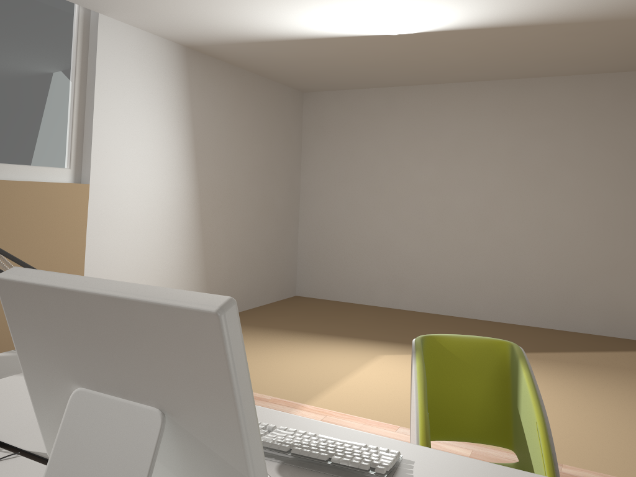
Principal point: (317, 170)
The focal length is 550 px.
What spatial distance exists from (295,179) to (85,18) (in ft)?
11.1

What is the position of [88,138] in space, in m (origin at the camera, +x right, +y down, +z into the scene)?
(-1.76, -0.25, 4.19)

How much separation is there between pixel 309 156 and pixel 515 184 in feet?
8.35

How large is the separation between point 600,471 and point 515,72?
398 centimetres

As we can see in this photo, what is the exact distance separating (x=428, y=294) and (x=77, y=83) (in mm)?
4261

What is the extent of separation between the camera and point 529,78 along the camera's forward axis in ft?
19.3

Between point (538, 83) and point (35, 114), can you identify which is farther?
point (538, 83)

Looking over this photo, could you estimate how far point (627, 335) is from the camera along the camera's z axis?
5.33 meters

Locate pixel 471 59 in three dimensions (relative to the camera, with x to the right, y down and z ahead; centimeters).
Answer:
(147, -106, 522)

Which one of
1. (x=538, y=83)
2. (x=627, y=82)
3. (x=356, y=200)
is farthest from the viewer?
(x=356, y=200)

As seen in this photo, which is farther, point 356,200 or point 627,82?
point 356,200

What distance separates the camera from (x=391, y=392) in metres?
3.61

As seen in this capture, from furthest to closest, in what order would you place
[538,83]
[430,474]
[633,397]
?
[538,83]
[633,397]
[430,474]

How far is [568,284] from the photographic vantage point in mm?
5589

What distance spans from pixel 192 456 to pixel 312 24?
3.86 m

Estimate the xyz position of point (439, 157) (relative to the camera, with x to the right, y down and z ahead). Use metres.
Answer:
(1.39, -0.15, 6.28)

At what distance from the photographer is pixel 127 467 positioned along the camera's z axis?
0.79 metres

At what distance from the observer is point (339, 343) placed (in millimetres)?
4772

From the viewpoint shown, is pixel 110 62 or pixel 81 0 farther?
pixel 110 62

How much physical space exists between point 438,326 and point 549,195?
1790 mm

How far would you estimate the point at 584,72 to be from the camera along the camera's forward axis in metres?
5.57

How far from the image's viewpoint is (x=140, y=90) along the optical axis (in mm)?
4606

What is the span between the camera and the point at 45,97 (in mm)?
3946
